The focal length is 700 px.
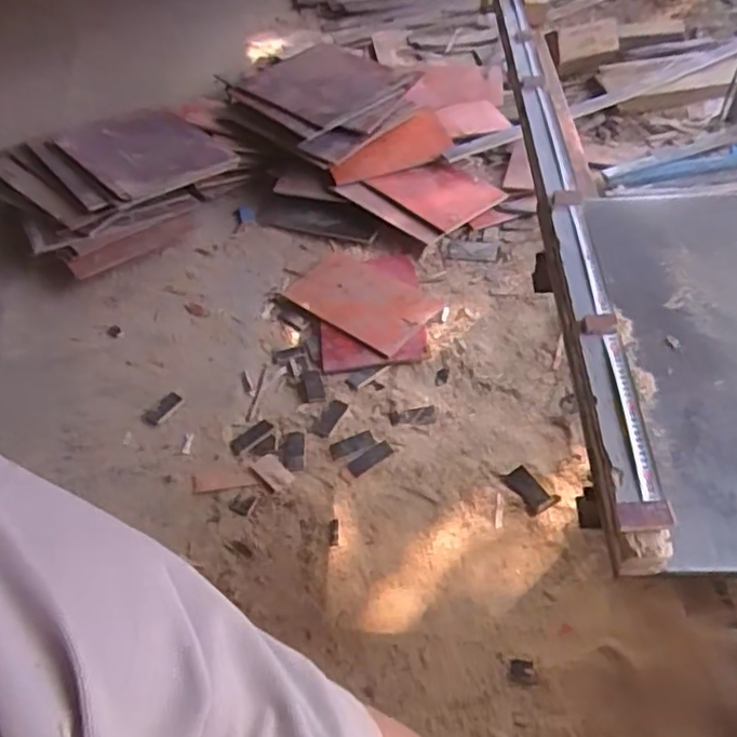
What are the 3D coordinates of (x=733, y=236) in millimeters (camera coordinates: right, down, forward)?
(609, -221, 1162)

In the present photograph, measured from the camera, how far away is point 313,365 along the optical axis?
6.603 feet

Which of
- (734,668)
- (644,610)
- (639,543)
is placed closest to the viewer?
(639,543)

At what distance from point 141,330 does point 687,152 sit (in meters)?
1.963

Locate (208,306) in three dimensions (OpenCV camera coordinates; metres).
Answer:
(-0.493, -0.191, 2.139)

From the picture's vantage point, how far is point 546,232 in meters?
1.225

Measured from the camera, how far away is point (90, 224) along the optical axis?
2052mm

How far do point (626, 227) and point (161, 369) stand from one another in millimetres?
1342

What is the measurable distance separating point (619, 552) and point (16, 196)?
6.660ft

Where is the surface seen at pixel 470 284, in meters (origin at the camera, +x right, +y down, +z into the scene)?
(0.324, -0.266, 2.209)

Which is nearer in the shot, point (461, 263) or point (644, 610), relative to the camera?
point (644, 610)

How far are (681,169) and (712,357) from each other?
1.616 metres

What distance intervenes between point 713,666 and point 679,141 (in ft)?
6.381

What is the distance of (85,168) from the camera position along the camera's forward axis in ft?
6.815

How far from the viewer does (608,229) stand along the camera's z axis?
117.3cm

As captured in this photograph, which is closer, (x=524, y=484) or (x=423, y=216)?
(x=524, y=484)

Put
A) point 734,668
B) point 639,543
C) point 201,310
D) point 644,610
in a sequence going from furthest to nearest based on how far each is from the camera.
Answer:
1. point 201,310
2. point 644,610
3. point 734,668
4. point 639,543

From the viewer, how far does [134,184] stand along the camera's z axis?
208.4cm

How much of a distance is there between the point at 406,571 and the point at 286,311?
0.893m

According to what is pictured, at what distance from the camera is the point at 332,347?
6.670 feet

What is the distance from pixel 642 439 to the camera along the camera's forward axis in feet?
2.910

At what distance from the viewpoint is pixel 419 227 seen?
2266 millimetres

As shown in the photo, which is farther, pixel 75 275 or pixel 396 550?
pixel 75 275
